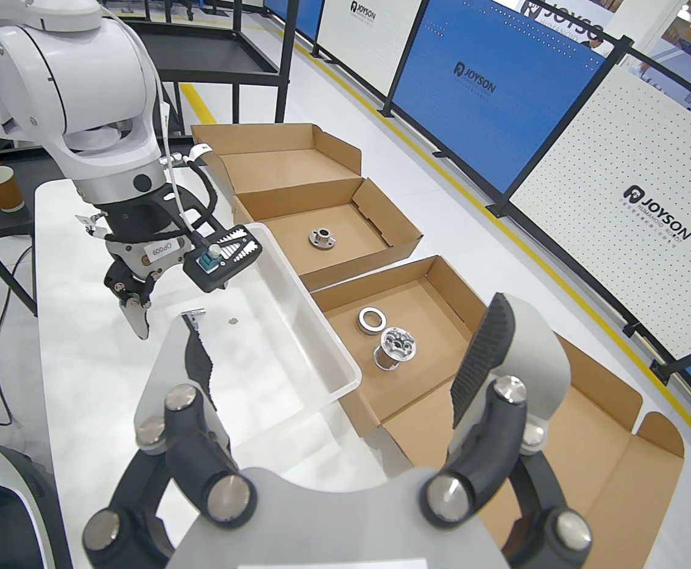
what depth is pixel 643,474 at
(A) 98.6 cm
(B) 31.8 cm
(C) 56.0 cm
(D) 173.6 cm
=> B
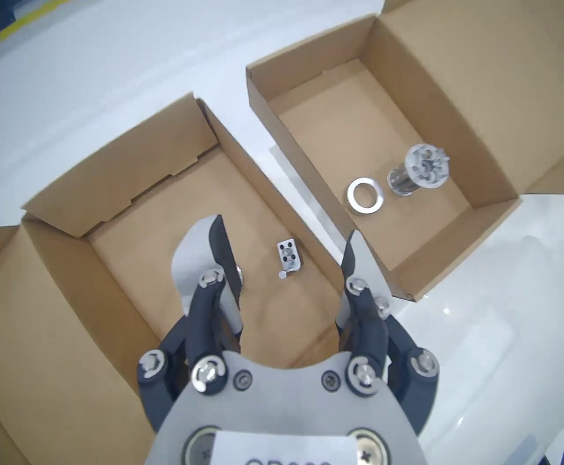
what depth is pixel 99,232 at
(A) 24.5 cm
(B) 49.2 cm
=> A
